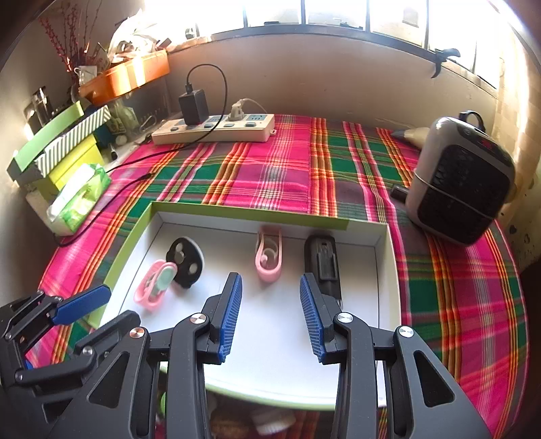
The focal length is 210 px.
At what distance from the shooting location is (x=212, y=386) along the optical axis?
100mm

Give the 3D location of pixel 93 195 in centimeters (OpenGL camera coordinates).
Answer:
(-29.5, 5.2, -25.4)

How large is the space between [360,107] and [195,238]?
44.5 centimetres

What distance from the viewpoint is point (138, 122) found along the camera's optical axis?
1.354ft

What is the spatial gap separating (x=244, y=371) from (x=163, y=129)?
1.470 feet

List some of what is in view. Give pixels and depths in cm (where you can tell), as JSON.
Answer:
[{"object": "power strip", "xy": [216, 130], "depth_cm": 33.1}, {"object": "pink clip", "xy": [268, 257], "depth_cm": 17.4}, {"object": "black block", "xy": [322, 263], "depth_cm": 15.7}, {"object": "small heater", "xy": [463, 182]}]

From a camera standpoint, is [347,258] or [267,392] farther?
[347,258]

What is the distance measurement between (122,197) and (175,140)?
0.163 metres

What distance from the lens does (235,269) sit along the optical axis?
0.184 meters

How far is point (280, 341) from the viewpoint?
14.2cm

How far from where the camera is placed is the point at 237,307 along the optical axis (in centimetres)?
10.0

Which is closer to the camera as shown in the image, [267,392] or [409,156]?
[267,392]

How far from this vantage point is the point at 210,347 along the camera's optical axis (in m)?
0.066

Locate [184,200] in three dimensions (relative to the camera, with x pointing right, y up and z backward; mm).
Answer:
(-109, 33, -249)

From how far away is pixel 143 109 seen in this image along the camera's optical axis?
0.410 meters

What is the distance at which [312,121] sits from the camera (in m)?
0.384

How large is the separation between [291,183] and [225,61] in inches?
15.83

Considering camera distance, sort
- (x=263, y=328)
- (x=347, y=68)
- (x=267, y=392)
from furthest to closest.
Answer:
1. (x=347, y=68)
2. (x=263, y=328)
3. (x=267, y=392)
